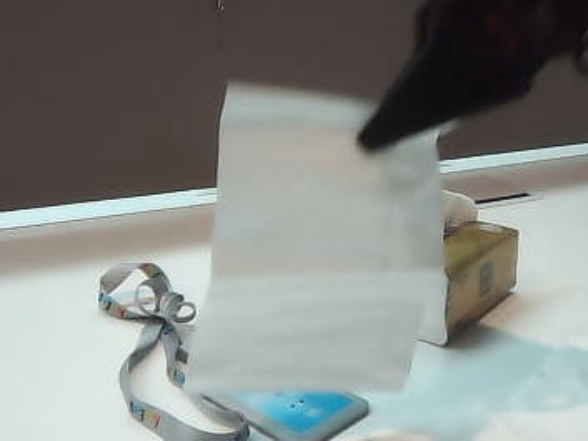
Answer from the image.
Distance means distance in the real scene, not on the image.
The distance of pixel (382, 325) from pixel (235, 118) is about 0.132 m.
Pixel (235, 118) lies at roughly 0.366 m from the camera.
By my estimate, pixel (94, 233) is 0.772 m from the camera.
